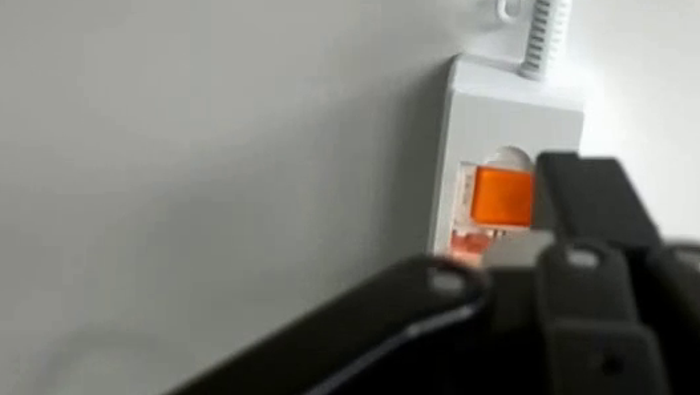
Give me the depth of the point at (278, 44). 371 mm
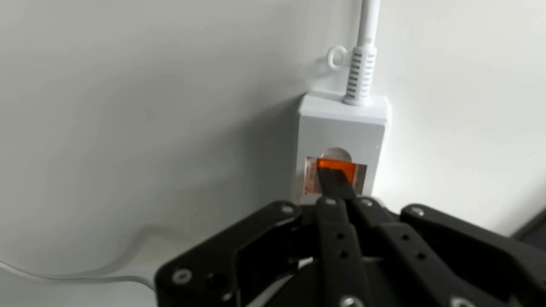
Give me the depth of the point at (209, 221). 289 mm
